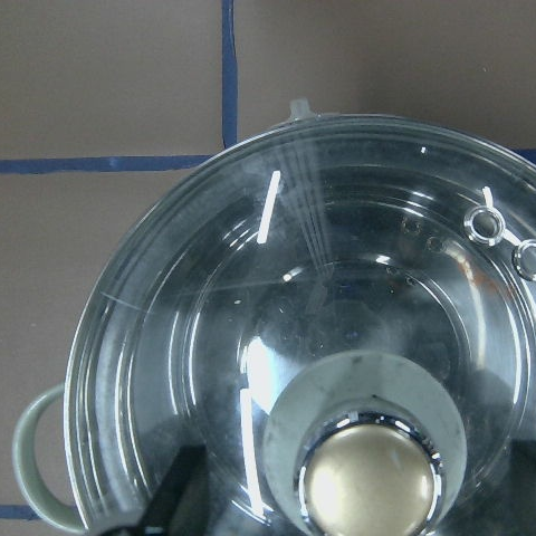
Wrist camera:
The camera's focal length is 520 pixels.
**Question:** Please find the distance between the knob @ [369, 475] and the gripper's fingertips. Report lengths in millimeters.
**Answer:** 12 mm

